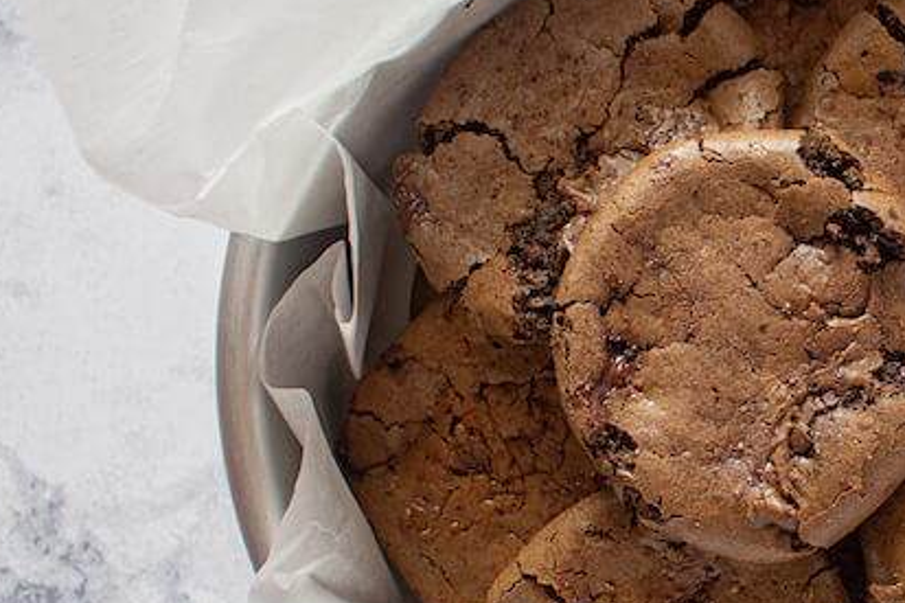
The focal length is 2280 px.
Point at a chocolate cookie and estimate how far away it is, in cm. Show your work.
Pixel: (752, 343)
Edge pixels: (748, 132), (757, 558)
Apparent span = √((757 − 748)² + (558 − 132)²) = 426 px
Physical span ≈ 8.2 cm
Distance = focal length × physical span ÷ apparent span = 2280 × 8.2 ÷ 426 = 43.9 cm
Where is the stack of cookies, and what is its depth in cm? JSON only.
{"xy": [800, 373], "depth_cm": 43.9}
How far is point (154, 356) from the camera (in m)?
0.554
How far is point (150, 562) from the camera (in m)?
0.555
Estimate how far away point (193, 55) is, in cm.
44.6
